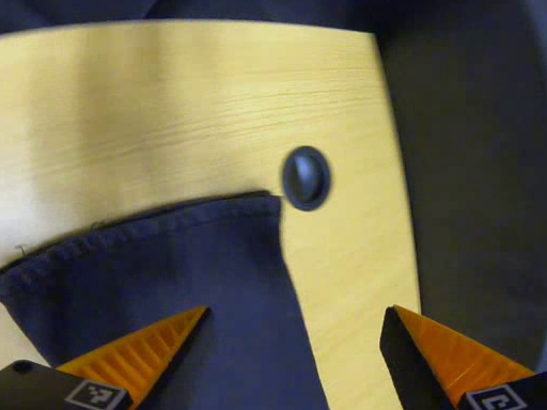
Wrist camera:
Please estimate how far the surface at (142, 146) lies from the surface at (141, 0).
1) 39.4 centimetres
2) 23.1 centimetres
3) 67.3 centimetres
1

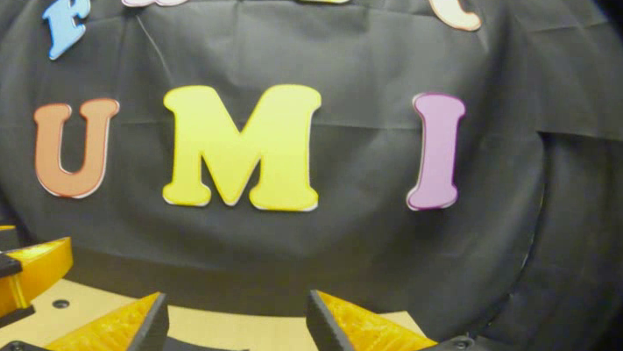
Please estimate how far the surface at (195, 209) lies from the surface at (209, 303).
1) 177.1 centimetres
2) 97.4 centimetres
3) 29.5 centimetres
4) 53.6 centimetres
3

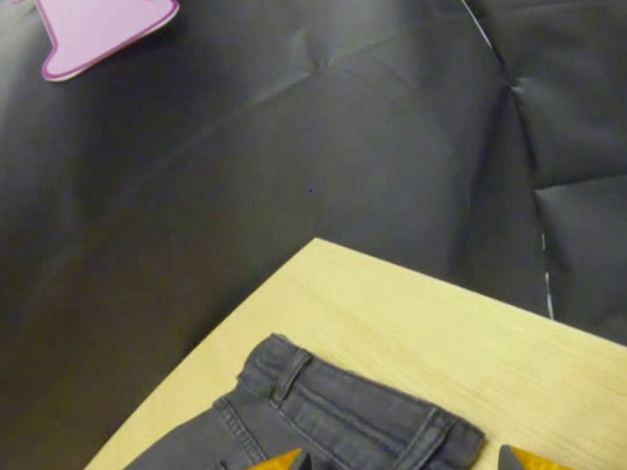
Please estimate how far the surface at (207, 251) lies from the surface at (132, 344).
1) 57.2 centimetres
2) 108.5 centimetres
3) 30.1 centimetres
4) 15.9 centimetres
4

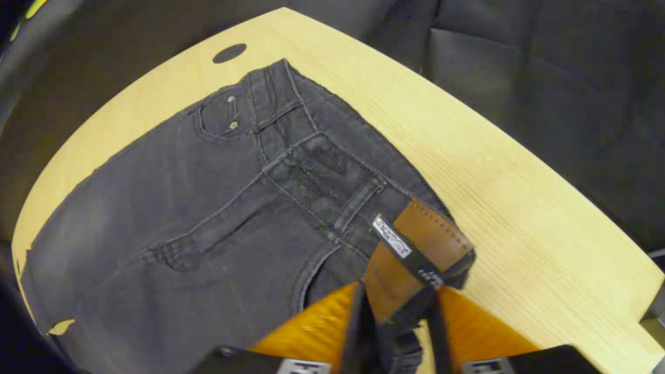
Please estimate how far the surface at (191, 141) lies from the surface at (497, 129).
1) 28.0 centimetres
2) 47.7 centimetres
1

